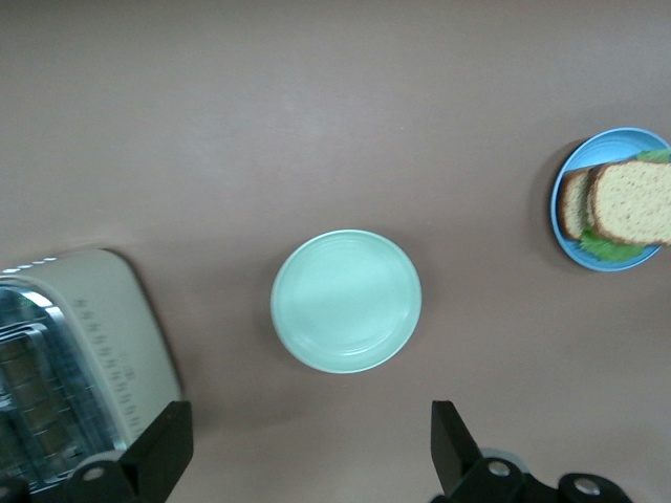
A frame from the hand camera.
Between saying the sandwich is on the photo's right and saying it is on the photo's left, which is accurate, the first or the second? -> the first
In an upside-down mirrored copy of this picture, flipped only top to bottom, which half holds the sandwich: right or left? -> right
